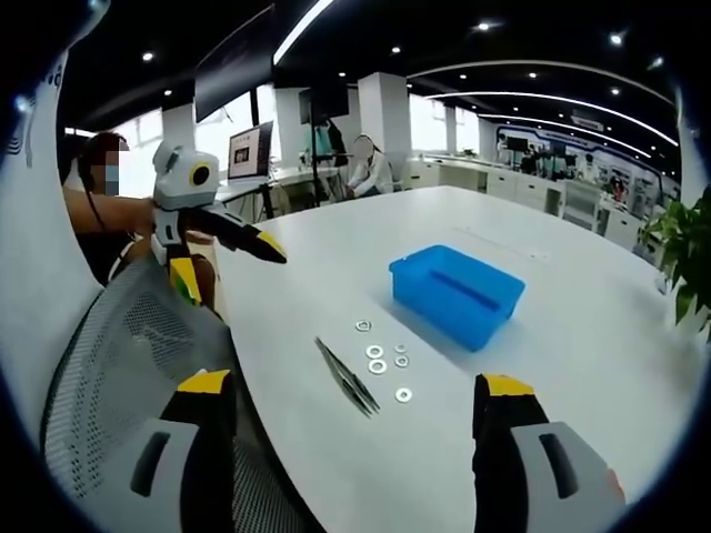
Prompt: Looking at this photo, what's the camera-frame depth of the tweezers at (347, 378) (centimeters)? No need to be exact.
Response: The tweezers at (347, 378) sits about 23 cm away.

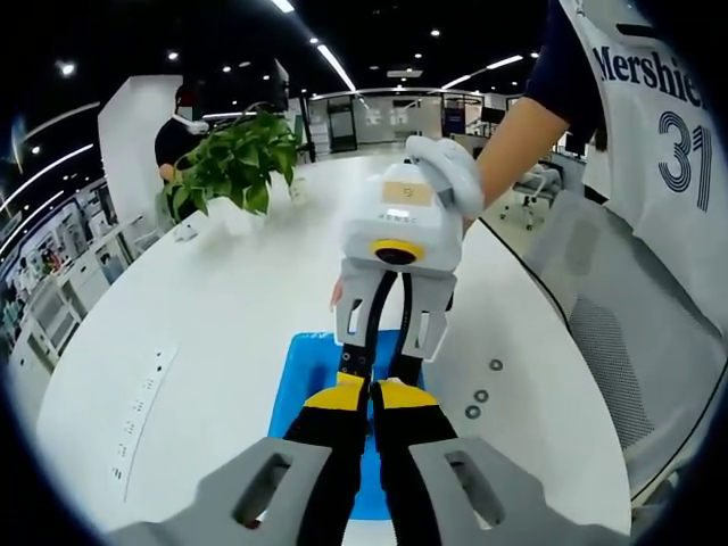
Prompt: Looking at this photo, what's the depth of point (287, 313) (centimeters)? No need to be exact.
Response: Point (287, 313) sits about 33 cm away.

